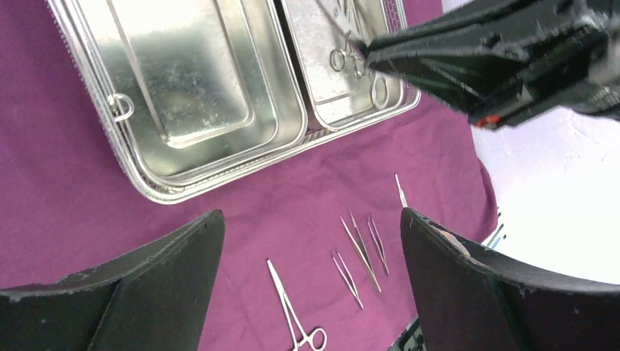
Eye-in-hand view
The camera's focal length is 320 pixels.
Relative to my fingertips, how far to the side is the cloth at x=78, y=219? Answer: Left 18.0 cm.
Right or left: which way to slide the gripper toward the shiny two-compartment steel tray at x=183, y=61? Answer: Left.
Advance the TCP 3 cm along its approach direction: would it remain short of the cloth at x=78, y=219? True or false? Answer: True.
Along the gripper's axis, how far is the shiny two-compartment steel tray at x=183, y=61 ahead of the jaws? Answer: 18.0 cm.
